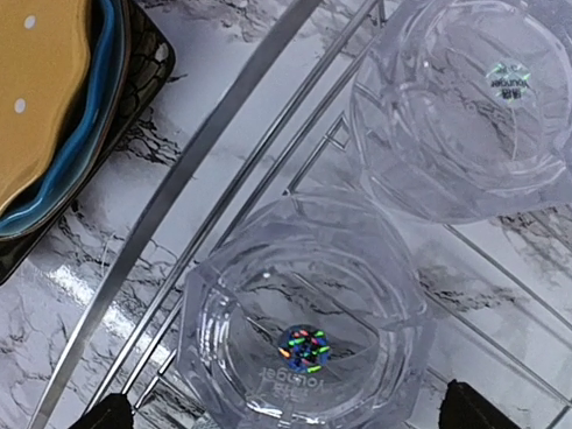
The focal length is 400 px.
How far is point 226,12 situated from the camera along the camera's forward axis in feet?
0.682

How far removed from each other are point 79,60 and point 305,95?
0.115 m

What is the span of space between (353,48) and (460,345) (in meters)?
0.170

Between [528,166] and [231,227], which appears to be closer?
[528,166]

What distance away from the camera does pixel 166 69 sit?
183 mm

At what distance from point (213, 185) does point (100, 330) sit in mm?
117

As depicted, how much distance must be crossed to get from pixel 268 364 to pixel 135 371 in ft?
0.538

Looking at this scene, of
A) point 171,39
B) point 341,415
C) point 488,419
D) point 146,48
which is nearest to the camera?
point 488,419

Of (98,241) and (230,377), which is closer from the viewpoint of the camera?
(230,377)

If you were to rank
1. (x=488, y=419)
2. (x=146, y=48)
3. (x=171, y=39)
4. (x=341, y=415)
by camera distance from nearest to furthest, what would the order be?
(x=488, y=419) < (x=341, y=415) < (x=146, y=48) < (x=171, y=39)

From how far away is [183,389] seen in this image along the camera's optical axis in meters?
0.220

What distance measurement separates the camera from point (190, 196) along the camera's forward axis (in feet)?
0.703

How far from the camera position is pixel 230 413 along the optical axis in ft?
0.327

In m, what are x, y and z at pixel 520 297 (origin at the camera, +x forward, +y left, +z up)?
(0.193, -0.129, -0.046)

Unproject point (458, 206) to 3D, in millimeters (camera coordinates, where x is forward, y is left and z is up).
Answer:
(91, -41, 2)

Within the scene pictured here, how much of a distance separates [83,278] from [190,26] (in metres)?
0.165

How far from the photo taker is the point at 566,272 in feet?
0.617

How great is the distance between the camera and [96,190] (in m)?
0.222

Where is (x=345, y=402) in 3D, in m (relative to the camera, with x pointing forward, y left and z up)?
(0.095, -0.015, -0.048)

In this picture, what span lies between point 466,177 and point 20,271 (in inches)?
10.71

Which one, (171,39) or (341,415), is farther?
(171,39)

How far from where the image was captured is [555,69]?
82 millimetres

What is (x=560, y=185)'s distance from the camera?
0.270 feet
